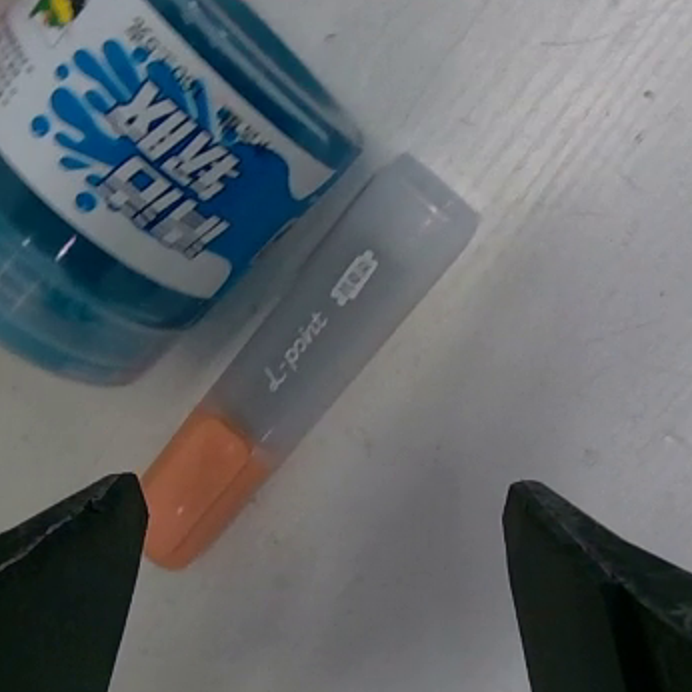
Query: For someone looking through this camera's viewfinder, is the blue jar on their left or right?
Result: left
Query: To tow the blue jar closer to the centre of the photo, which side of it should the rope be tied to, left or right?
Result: right
